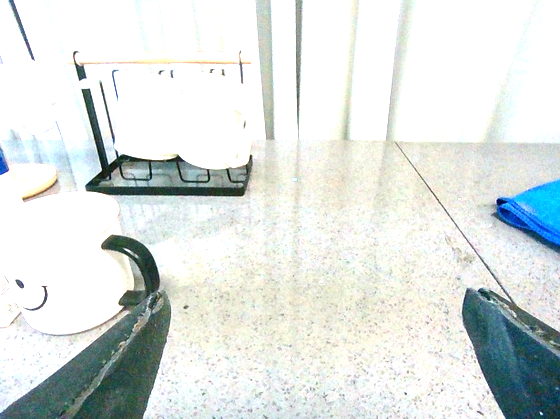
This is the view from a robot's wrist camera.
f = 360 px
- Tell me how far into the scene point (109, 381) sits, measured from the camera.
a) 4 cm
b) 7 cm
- b) 7 cm
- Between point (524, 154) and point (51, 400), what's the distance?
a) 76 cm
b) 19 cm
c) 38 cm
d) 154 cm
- a) 76 cm
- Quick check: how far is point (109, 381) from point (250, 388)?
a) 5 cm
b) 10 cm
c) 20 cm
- c) 20 cm
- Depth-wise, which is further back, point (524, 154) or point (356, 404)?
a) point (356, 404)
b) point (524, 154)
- b) point (524, 154)
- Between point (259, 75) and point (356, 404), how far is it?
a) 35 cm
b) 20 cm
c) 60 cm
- c) 60 cm
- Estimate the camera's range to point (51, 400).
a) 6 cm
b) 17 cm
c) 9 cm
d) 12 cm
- a) 6 cm
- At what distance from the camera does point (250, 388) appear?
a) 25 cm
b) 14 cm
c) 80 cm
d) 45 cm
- a) 25 cm
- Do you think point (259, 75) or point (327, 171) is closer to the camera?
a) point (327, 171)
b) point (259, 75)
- a) point (327, 171)
